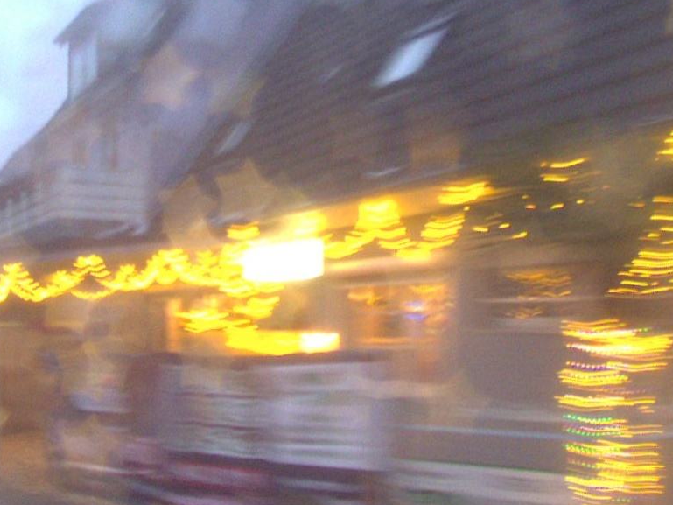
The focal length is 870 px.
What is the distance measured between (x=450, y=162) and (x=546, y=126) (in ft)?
4.45

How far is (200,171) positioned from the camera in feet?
49.8

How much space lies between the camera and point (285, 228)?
10566mm

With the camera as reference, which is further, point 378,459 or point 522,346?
point 522,346

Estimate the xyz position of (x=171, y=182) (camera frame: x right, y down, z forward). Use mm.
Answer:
(-2892, -1214, 15219)

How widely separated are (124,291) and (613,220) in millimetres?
10136

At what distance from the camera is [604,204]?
6124 millimetres

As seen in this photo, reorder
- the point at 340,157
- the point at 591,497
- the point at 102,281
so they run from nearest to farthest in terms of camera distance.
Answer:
the point at 591,497 < the point at 340,157 < the point at 102,281

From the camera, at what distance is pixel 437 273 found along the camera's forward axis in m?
8.93

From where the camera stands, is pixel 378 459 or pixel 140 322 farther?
pixel 140 322

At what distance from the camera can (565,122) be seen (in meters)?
6.54

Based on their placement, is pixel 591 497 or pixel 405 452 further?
pixel 405 452

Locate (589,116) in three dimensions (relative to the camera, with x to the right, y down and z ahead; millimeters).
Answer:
(1664, -875, 6599)

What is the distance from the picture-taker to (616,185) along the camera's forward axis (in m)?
6.27

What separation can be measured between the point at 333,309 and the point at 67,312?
572 centimetres

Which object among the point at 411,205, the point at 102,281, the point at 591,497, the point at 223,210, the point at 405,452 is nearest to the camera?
the point at 591,497

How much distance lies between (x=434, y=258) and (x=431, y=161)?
2.94ft

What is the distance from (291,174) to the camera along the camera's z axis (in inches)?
463

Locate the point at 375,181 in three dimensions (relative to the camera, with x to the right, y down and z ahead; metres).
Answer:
(0.37, -0.71, 9.55)

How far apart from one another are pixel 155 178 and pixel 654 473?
1086 centimetres

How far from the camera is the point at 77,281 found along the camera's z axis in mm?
14172

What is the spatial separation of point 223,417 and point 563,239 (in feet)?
9.50

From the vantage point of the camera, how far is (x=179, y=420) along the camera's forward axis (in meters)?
7.42
